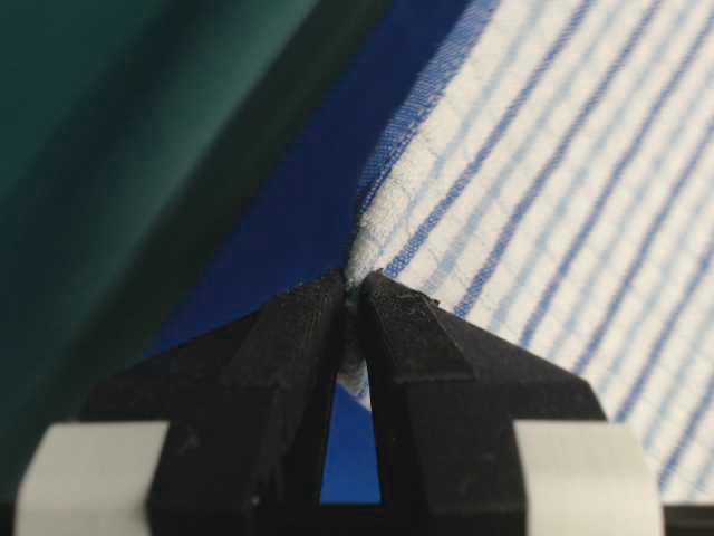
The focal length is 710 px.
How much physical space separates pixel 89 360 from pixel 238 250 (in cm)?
6.5

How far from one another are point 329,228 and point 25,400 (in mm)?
123

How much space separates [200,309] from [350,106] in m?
0.099

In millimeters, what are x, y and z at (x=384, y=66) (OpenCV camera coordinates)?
(16, -79, 286)

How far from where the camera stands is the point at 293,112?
0.280 meters

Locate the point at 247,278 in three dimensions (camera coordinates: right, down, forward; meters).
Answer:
(-0.036, 0.006, 0.259)

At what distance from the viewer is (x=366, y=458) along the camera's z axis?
0.232m

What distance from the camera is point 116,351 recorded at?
25.0 cm

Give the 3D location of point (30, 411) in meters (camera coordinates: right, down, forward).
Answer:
(-0.109, 0.052, 0.246)

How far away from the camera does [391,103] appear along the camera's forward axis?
279 mm

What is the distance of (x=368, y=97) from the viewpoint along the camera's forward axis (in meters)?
0.282

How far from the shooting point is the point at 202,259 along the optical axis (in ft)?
0.860

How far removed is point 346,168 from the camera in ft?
0.890

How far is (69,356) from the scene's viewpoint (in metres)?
0.250

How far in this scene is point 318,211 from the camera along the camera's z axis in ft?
0.873
